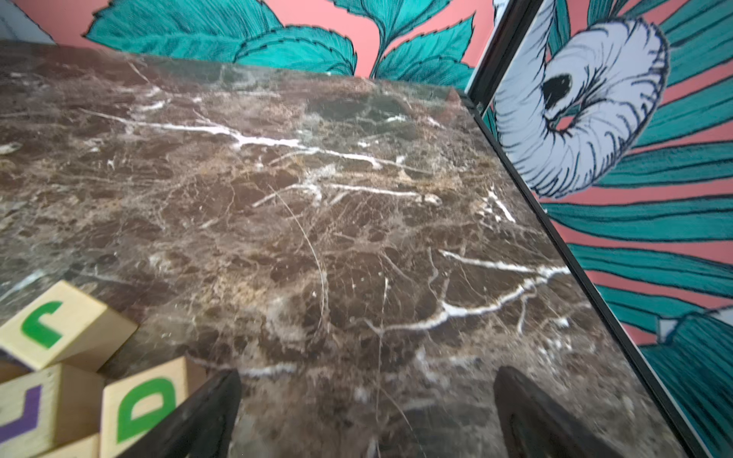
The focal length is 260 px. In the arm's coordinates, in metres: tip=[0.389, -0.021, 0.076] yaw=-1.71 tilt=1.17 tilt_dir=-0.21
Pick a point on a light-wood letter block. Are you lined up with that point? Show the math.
Light-wood letter block: pixel (67, 328)
Where the gripper would land, going straight down: (345, 409)
Error right in the image ≈ -0.131 m
Error up in the image ≈ 0.020 m
Image right, in the arm's axes = (cos(yaw), sin(yaw)) = (cos(-1.71), sin(-1.71)) = (-0.139, -0.990)
Image up, in the arm's axes = (-sin(yaw), cos(yaw)) = (0.990, -0.139)
Move = error right × image right + error up × image up = -0.131 × (-0.139, -0.990) + 0.020 × (0.990, -0.139) = (0.038, 0.127) m
Goal = tip + move = (0.389, -0.021) + (0.038, 0.127) = (0.427, 0.106) m
Distance to move = √(0.038² + 0.127²) = 0.133 m
Lined up (within 0.02 m)? 0.133 ≥ 0.02, so no
